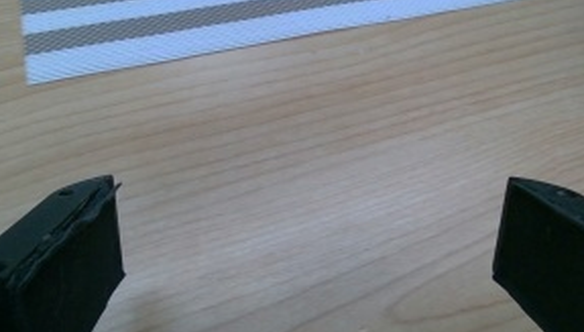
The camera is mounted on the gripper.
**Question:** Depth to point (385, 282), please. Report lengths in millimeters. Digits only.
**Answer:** 127

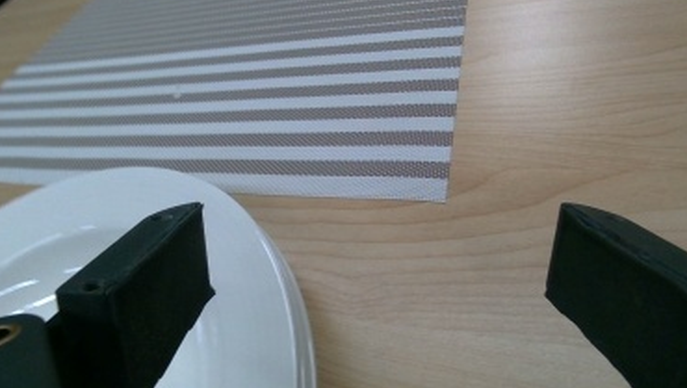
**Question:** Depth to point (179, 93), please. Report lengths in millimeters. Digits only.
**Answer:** 318

